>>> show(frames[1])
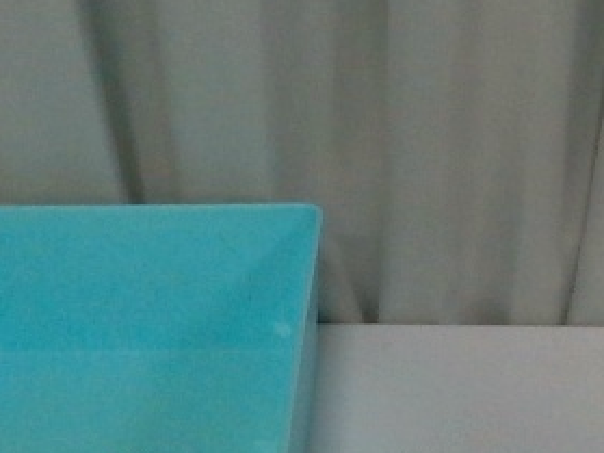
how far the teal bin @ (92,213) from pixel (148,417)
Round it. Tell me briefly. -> roughly 12 cm
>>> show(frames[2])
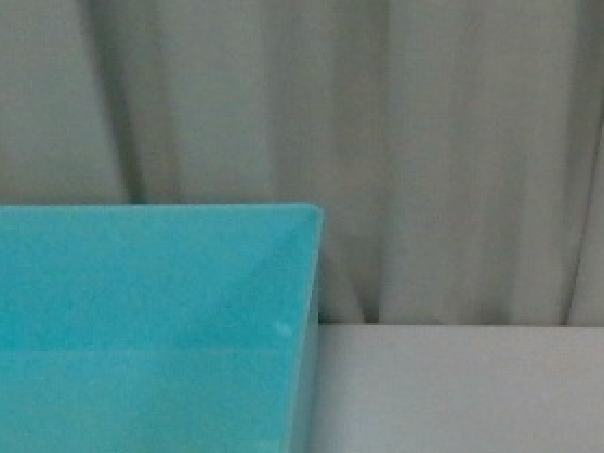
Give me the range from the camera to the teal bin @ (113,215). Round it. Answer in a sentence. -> It's 52 cm away.
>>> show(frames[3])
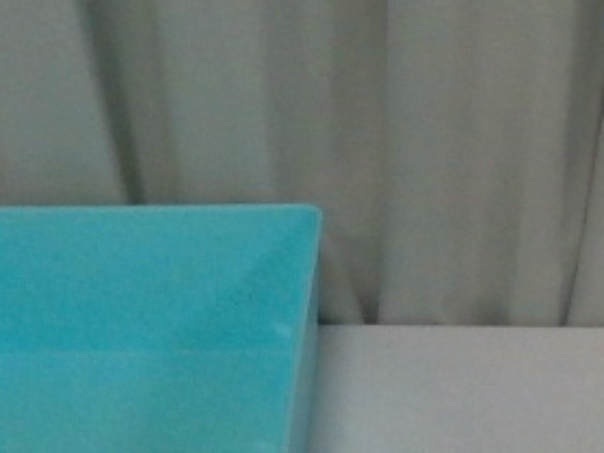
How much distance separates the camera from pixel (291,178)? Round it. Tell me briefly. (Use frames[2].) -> Around 54 cm.
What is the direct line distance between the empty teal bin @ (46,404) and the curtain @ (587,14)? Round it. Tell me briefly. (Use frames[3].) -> Somewhere around 39 cm.
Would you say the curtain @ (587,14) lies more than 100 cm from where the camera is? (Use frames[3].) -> no
